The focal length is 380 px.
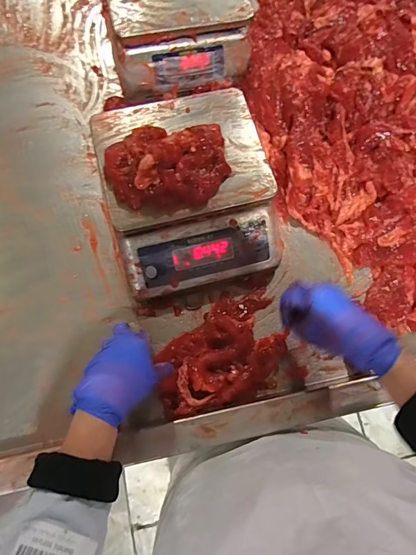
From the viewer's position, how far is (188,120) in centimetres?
54.1

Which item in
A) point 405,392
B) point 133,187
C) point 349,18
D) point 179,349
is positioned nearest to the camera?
point 405,392

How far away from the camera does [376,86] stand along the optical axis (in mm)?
610

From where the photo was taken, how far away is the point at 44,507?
1.064 ft

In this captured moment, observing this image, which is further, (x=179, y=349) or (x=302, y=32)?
(x=302, y=32)

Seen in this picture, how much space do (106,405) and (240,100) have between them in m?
0.442

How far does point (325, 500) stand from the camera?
0.249 m

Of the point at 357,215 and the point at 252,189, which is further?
the point at 357,215

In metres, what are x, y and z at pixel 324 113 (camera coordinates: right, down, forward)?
(0.193, -0.271, 0.634)

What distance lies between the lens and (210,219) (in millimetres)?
515

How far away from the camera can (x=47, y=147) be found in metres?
0.645

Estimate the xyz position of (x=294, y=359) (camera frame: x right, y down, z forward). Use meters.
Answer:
(0.123, 0.117, 0.546)

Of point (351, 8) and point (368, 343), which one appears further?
point (351, 8)

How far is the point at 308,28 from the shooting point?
2.234 feet

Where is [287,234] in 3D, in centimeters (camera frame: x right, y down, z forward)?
(12.6, -6.8, 60.8)

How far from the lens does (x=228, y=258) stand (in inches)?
21.34

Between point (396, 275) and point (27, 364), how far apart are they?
1.820 feet

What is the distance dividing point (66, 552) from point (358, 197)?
57.5 centimetres

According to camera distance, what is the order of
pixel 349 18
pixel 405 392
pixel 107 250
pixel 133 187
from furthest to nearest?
pixel 349 18 > pixel 107 250 > pixel 133 187 > pixel 405 392

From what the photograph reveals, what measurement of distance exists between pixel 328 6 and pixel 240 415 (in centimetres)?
68.9

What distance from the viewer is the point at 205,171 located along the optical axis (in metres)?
0.482

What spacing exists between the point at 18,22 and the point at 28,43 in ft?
0.170

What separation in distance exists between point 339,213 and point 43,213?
47.0 cm
